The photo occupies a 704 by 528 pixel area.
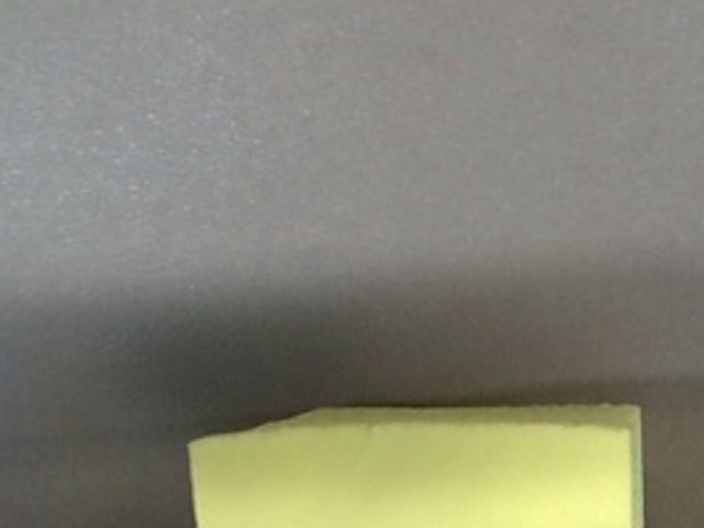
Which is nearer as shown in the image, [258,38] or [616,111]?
[616,111]

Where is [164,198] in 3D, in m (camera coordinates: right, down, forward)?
(-0.036, -0.013, 0.204)

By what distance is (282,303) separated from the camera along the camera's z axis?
0.646ft

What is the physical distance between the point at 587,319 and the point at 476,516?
0.07 m

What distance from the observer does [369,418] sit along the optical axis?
13.9cm

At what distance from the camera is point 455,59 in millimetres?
184

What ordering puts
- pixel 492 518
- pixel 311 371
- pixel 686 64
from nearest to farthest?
1. pixel 492 518
2. pixel 686 64
3. pixel 311 371

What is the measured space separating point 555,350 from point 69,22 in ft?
0.38

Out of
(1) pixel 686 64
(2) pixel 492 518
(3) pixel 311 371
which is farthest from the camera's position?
(3) pixel 311 371

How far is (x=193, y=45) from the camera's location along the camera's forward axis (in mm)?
201

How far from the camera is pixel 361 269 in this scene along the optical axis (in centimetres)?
19.2

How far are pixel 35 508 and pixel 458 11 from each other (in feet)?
0.43

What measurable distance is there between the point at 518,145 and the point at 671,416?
5.6 cm

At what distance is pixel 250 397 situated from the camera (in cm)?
20.0

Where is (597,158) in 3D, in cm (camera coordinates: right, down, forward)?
(4.4, -1.9, 17.7)

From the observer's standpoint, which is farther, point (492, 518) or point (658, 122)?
point (658, 122)

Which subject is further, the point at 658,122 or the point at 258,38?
the point at 258,38

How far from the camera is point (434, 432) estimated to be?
0.13 metres

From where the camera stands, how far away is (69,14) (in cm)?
21.0

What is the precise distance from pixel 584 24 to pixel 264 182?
0.07 meters

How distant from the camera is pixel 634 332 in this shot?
17.8 cm

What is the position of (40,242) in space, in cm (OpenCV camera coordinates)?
(-6.1, -0.5, 21.4)

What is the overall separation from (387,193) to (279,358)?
0.124 feet
